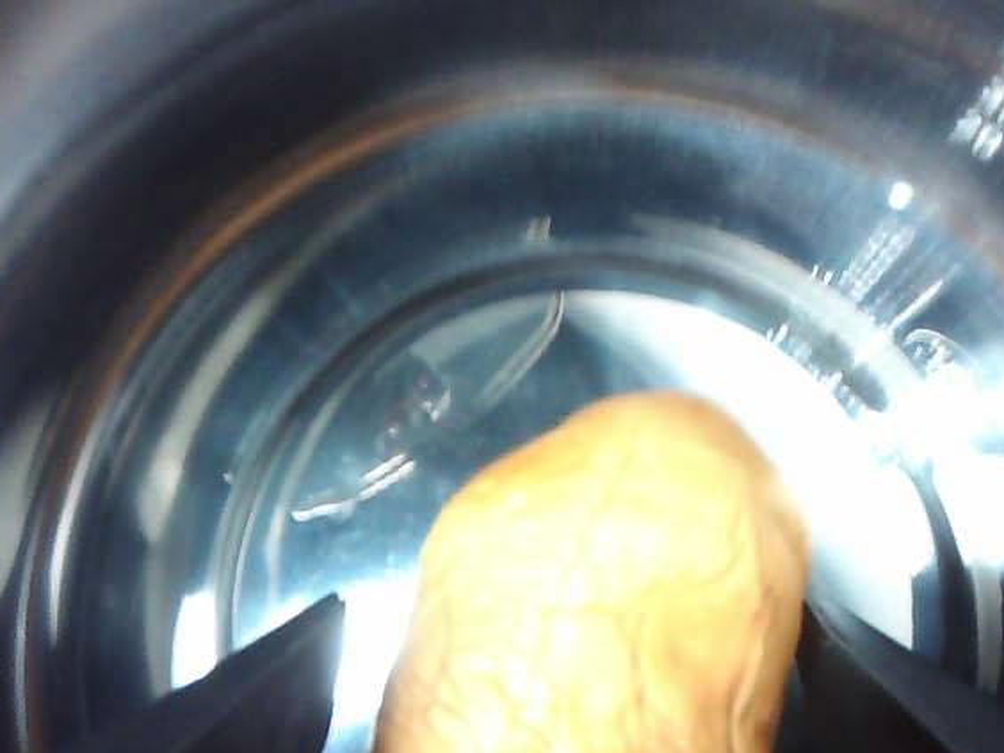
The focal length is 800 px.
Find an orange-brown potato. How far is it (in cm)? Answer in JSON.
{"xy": [584, 689], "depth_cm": 8.1}
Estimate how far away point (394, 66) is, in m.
0.12
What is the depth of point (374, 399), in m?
0.16
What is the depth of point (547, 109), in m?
0.13
